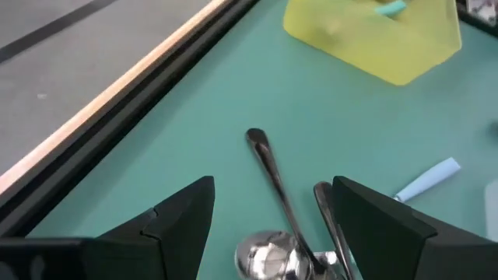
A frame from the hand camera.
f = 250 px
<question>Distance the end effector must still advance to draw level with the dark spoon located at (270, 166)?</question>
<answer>~8 cm.</answer>
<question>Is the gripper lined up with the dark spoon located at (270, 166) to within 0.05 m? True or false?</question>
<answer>True.</answer>
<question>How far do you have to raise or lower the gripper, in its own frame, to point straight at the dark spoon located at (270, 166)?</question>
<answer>Down 3 cm.</answer>
